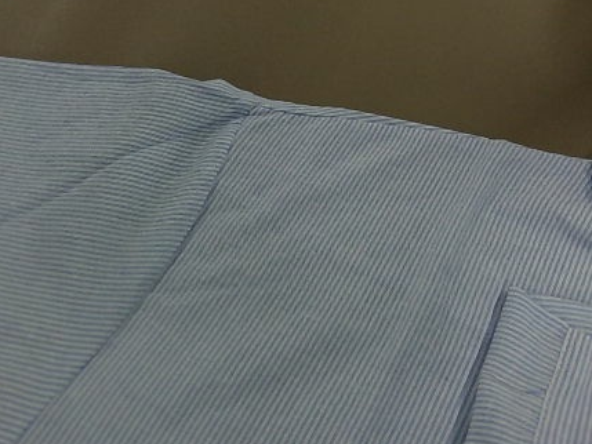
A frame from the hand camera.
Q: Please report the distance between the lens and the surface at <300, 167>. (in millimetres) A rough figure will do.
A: 316 mm
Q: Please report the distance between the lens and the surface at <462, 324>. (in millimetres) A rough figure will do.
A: 280 mm
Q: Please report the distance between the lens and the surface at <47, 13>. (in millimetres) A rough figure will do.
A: 362 mm
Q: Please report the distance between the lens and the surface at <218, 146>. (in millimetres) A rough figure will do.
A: 319 mm
